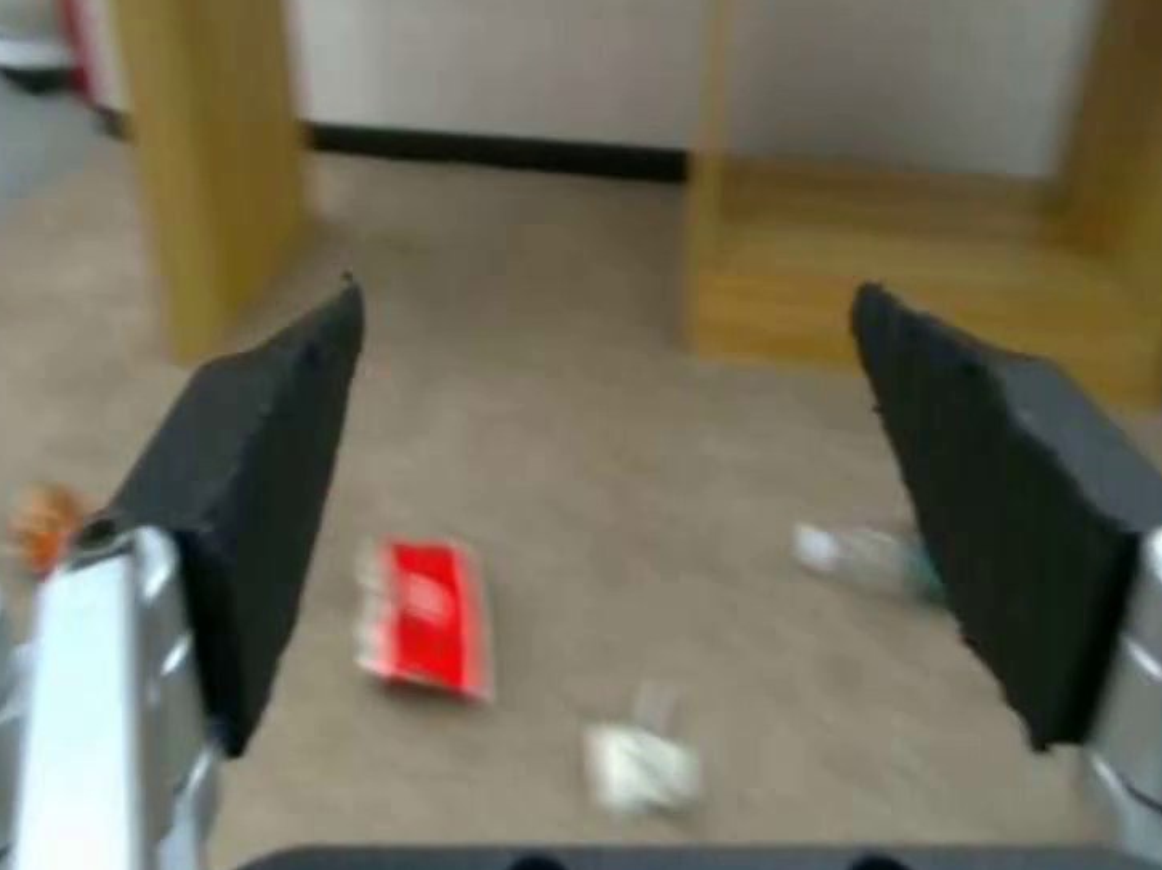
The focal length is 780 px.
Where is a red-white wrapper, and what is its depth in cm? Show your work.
Position in the image: (427, 600)
Edge pixels: (423, 543), (423, 686)
Size in the image = 686 - 543 = 143 px
Real size ≈ 12.0 cm
Depth = focal length × real size / size in the image = 780 × 12.0 / 143 = 65.5 cm
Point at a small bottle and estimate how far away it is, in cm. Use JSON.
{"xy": [864, 553], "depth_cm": 73.3}
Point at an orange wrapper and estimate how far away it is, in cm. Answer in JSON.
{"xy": [47, 516], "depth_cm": 75.3}
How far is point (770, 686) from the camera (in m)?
0.670
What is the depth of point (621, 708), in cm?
65.5
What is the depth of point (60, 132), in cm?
166.0
